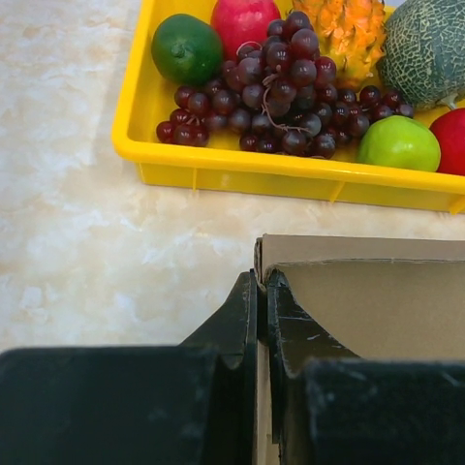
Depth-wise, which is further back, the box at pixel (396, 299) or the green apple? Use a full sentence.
In this photo, of the box at pixel (396, 299) and the green apple, the more distant one is the green apple.
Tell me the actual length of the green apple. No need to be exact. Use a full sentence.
Taking its longest dimension, the green apple measures about 7 centimetres.
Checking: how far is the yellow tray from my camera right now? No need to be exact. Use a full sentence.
Looking through the camera, the yellow tray is about 29 centimetres away.
